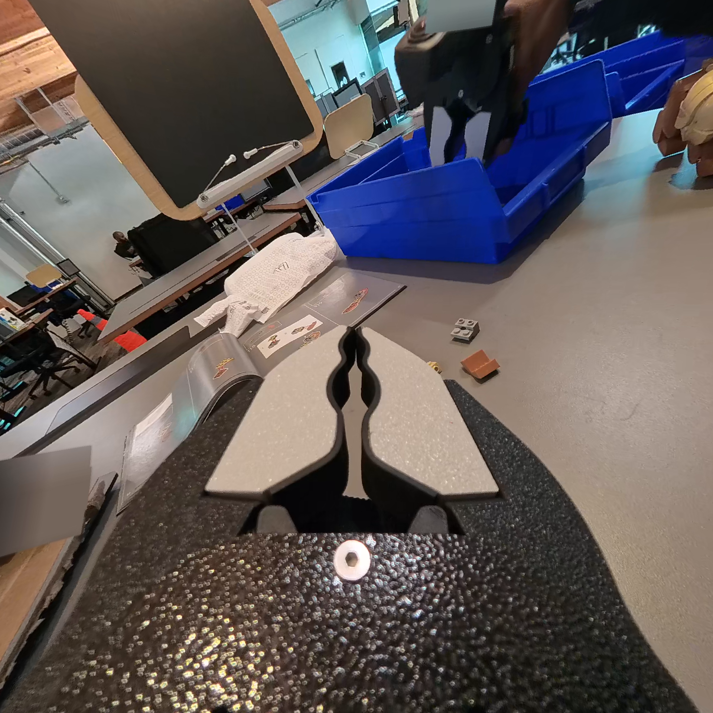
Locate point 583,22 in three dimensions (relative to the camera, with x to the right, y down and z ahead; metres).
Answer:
(0.209, -0.307, 0.275)

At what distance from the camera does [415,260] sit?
376 millimetres

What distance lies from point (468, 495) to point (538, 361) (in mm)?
167

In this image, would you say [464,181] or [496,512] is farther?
[464,181]

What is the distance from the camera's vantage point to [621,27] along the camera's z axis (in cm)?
26.9

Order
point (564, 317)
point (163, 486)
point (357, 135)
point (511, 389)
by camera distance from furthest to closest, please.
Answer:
point (357, 135)
point (564, 317)
point (511, 389)
point (163, 486)

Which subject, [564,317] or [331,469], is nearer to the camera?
[331,469]

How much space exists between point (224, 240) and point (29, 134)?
222.56 inches

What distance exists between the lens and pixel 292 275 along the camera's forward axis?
0.465 metres

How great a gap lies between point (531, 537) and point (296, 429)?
0.055 m

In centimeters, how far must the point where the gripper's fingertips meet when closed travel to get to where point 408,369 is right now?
5.0

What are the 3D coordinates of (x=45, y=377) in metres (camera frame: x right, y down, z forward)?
(-3.971, 0.263, 3.815)

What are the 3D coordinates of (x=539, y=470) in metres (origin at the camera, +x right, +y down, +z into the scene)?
(0.041, 0.026, 0.068)

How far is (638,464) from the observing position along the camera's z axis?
136mm

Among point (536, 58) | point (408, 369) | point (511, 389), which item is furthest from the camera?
point (536, 58)

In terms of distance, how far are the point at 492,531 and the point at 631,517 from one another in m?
0.116

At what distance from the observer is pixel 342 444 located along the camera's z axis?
7.6cm

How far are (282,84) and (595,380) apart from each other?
653mm

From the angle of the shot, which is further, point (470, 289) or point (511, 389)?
point (470, 289)

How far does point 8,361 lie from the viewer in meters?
3.762

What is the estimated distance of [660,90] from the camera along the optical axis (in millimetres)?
481

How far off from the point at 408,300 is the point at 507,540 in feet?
0.909

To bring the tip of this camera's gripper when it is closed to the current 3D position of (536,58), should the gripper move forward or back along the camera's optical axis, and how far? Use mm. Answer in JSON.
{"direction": "forward", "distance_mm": 136}

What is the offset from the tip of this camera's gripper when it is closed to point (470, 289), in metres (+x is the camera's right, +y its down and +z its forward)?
(0.109, -0.053, 0.142)

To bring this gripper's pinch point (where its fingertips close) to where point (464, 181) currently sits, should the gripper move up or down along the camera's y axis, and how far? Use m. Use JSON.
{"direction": "up", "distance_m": 0.134}

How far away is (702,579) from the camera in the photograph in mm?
105

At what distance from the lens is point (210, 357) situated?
0.326 meters
